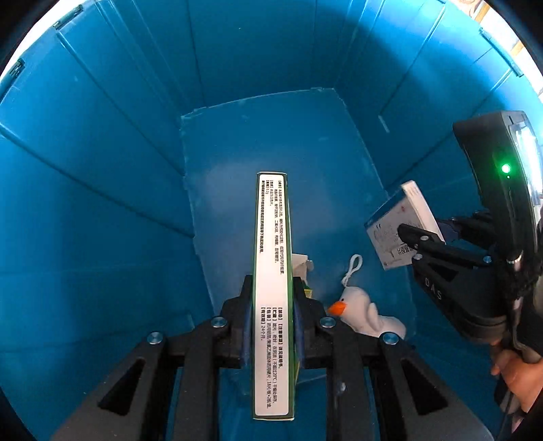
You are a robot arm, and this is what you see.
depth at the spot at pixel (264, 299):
9.9 cm
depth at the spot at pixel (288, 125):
31.6 cm
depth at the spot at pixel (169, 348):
6.5 cm
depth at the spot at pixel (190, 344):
6.5 cm
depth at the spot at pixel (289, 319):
9.5 cm
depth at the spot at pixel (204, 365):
5.5 cm
